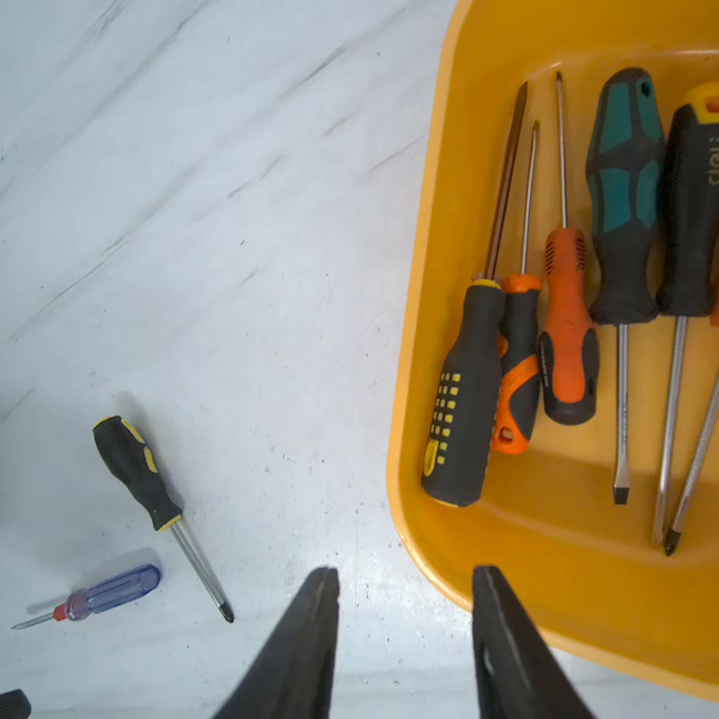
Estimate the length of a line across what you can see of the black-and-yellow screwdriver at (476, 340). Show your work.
Real size ≈ 19.0 cm
Opposite edges: (448, 503), (520, 86)
Size in pixels = √((520 − 448)² + (503 − 86)²) = 423 px
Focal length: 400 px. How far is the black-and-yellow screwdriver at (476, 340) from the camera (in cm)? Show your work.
Distance from the camera = focal length × real size ÷ size in pixels = 400 × 19.0 ÷ 423 = 18.0 cm
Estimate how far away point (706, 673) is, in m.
0.132
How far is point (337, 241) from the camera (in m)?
0.241
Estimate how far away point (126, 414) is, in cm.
30.0
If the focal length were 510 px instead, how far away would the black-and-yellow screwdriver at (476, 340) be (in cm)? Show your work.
Distance from the camera = focal length × real size ÷ size in pixels = 510 × 19.0 ÷ 423 = 22.9 cm
